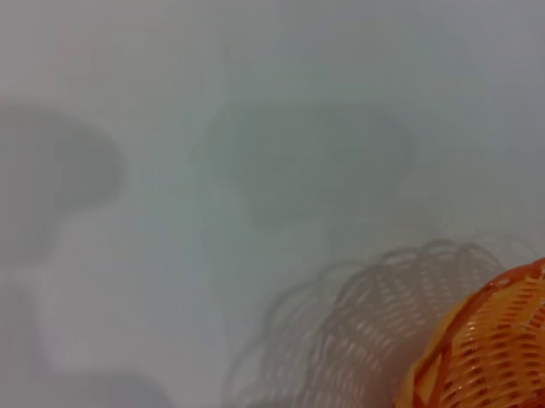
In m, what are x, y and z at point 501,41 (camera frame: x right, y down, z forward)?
(0.152, -0.107, 0.339)

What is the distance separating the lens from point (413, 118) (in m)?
0.271

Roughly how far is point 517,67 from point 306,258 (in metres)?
0.227

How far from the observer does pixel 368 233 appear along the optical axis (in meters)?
0.235

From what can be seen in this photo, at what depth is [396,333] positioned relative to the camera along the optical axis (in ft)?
0.754

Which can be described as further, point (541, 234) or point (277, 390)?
point (541, 234)

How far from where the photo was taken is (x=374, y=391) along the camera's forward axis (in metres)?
0.215

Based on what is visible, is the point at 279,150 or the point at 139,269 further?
the point at 279,150

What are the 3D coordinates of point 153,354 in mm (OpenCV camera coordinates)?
(-37, 48, 168)

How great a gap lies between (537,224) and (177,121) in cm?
23.3

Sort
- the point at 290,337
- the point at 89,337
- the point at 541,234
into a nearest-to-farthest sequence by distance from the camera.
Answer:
the point at 89,337
the point at 290,337
the point at 541,234

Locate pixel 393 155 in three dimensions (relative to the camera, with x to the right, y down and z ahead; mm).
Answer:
(62, -25, 256)

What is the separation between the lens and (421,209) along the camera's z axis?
259mm

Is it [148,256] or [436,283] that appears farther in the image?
[436,283]

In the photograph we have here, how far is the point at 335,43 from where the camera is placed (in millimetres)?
251

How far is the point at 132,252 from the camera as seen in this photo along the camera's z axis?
0.172 m

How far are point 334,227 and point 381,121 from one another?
0.066 meters

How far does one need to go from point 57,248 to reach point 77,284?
13mm

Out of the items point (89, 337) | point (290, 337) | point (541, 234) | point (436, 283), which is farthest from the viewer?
point (541, 234)

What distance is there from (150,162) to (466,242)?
17.3cm

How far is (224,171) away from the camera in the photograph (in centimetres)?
20.0

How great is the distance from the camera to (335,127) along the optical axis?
0.238 m

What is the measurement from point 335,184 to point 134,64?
98mm
